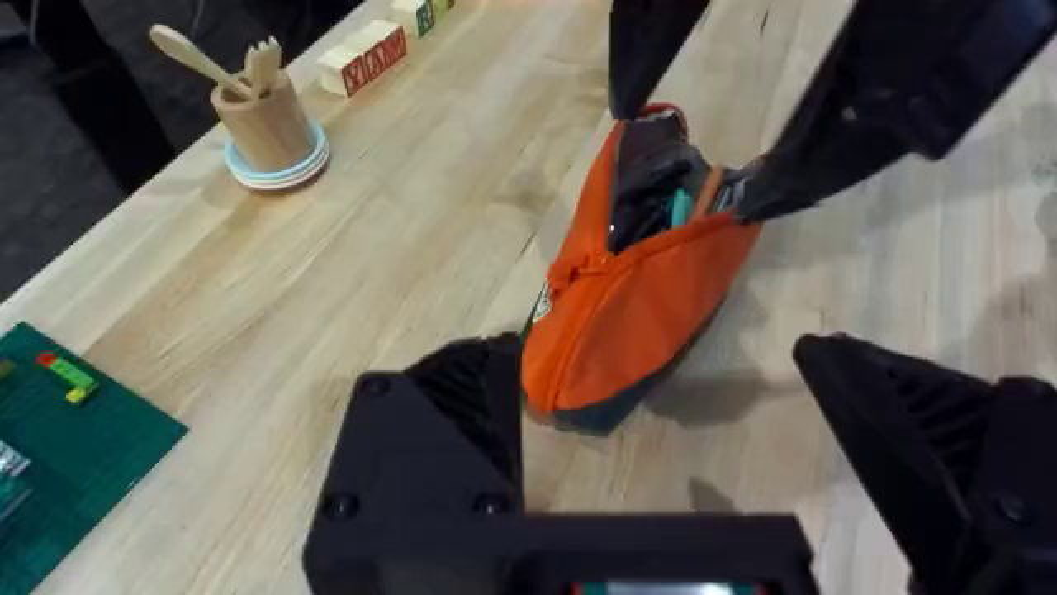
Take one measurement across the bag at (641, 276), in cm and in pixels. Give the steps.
Actual size ≈ 10.3 cm
Edge pixels: (564, 238), (712, 312)
Size in the image = √((712 − 564)² + (312 − 238)²) = 165 px
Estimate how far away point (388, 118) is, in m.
0.54
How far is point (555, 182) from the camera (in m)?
0.49
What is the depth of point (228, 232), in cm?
46.0
